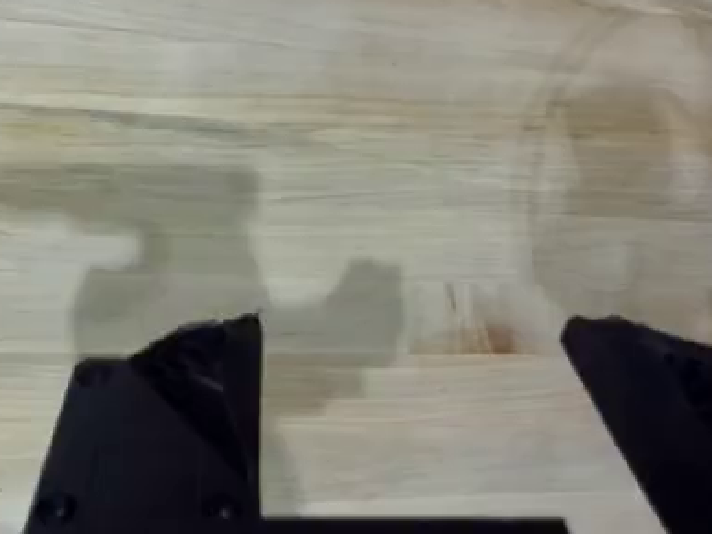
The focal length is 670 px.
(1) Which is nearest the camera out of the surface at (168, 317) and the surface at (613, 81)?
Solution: the surface at (168, 317)
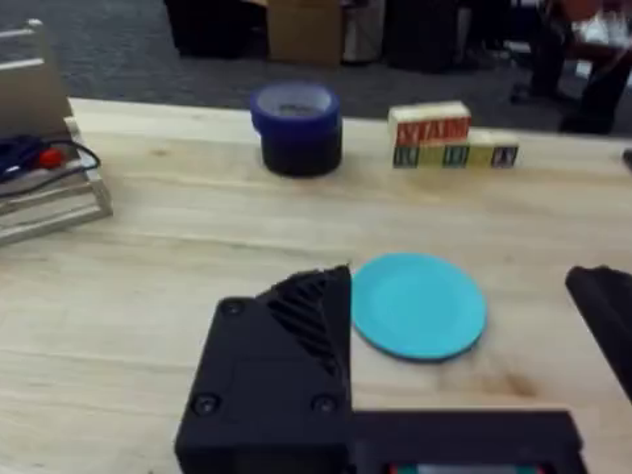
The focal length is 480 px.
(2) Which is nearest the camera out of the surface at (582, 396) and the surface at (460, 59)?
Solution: the surface at (582, 396)
